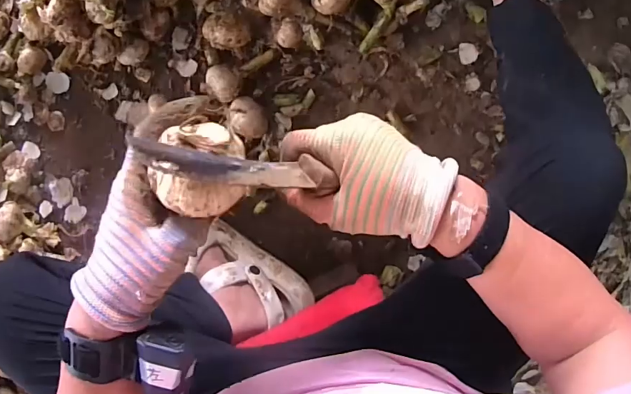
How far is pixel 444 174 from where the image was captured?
28.8 centimetres

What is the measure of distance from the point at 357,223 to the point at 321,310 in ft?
0.818

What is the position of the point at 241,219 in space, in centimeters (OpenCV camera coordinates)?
(-11.0, 3.5, 65.2)

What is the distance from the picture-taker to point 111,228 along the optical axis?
24.6 cm

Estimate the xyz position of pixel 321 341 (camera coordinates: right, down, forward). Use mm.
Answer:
(8, 152, 444)

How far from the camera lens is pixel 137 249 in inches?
9.48

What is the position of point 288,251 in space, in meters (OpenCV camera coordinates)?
(-0.040, 0.083, 0.657)

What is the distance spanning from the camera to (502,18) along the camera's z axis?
47.7cm

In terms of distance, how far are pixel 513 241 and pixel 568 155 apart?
0.117m

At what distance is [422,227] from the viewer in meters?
0.284

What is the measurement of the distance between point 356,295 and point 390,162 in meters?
0.262

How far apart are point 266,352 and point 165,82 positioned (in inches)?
16.23

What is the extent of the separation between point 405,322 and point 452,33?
0.423 meters

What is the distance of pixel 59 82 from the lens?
597 mm

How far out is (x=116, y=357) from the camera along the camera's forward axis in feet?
0.842

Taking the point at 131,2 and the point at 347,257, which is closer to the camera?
the point at 131,2

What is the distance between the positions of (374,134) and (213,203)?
11.5 centimetres

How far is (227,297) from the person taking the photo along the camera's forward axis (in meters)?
0.555

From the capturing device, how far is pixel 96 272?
0.244 m
